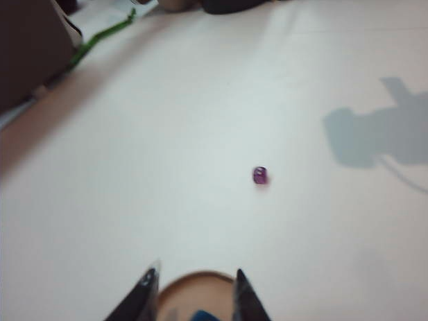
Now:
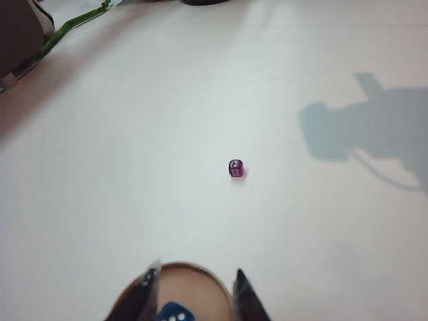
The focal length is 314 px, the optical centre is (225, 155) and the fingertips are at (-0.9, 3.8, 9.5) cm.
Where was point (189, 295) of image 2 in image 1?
[217, 303]
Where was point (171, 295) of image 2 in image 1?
[199, 302]
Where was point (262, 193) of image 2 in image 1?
[286, 199]
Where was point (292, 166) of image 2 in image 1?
[317, 172]
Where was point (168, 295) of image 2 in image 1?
[196, 302]
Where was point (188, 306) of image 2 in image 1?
[219, 317]
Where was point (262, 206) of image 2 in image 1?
[286, 214]
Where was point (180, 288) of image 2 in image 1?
[208, 296]
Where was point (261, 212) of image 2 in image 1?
[285, 219]
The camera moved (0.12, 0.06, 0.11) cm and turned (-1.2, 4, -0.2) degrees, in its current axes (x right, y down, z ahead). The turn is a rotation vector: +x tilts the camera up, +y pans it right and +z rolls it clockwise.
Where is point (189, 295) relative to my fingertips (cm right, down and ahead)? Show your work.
Match in image 1: (217, 303)
Lens distortion: small
With the camera's turn undone = (217, 303) rotated by (1.2, -4, 0.2) degrees = (195, 296)
Parallax in x = 195 − 189 = 6 px, too small to triangulate
Depth by eye ≈ 12.7 cm
Right of the camera = (x − centre x) × depth ÷ focal length = (189 − 225) × 12.7 ÷ 314 = -1.5 cm
Down from the camera = (y − centre y) × depth ÷ focal length = (295 − 155) × 12.7 ÷ 314 = 5.7 cm
From the fingertips = (right, down, depth) − fingertips = (-1.5, 5.7, 12.7) − (-0.9, 3.8, 9.5) = (-0.6, 1.9, 3.2) cm
Between the fingers? no
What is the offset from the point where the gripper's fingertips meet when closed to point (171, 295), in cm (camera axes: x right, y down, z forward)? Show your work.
Match in image 1: (199, 302)
Lens distortion: small
With the camera's turn undone = (199, 302) rotated by (1.2, -4, 0.2) degrees = (177, 295)
Parallax in x = 177 − 171 = 6 px, too small to triangulate
Depth by eye ≈ 12.8 cm
Right of the camera = (x − centre x) × depth ÷ focal length = (171 − 225) × 12.8 ÷ 314 = -2.2 cm
Down from the camera = (y − centre y) × depth ÷ focal length = (295 − 155) × 12.8 ÷ 314 = 5.7 cm
From the fingertips = (right, down, depth) − fingertips = (-2.2, 5.7, 12.8) − (-0.9, 3.8, 9.5) = (-1.3, 1.9, 3.3) cm
Between the fingers? no
